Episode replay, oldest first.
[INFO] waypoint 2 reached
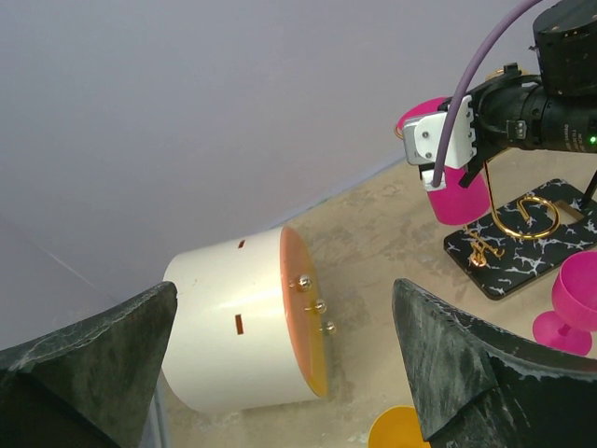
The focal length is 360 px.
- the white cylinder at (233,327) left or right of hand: Left.
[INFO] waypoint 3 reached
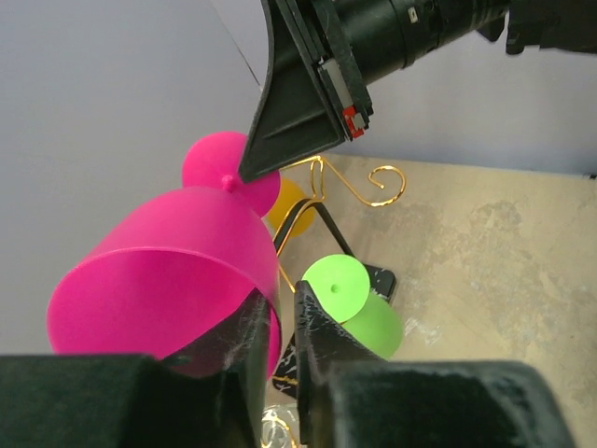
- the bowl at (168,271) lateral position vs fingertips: Left: 6.2 cm.
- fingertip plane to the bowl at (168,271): 2.9 cm.
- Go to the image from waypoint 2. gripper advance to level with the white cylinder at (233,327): 11.4 cm.
